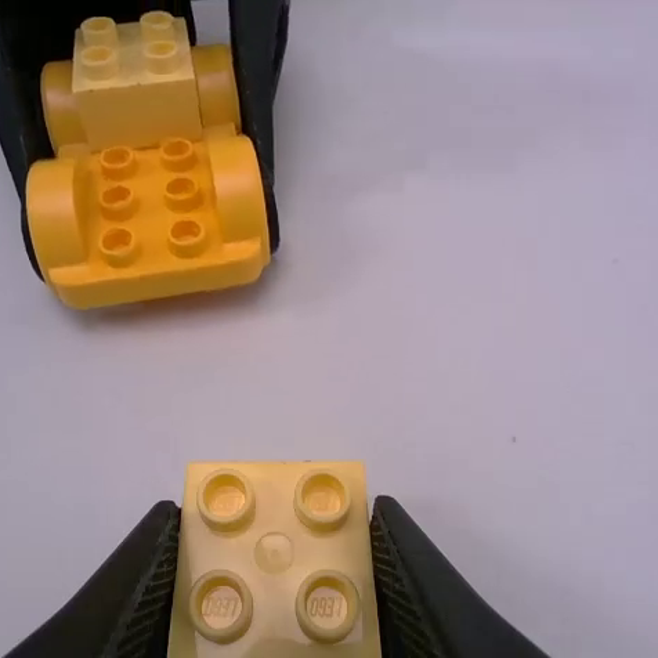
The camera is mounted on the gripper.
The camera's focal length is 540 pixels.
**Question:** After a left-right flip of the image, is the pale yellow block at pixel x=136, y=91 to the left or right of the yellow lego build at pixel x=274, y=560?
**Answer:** right

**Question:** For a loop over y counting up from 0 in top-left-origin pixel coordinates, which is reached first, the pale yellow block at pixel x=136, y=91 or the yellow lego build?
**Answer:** the pale yellow block

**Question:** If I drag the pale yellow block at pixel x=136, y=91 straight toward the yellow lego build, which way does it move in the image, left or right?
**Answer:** right

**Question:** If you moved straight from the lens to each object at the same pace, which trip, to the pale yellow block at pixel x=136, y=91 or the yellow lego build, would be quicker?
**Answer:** the yellow lego build

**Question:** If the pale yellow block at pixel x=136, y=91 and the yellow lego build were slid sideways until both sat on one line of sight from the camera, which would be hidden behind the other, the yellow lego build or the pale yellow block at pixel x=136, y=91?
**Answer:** the pale yellow block

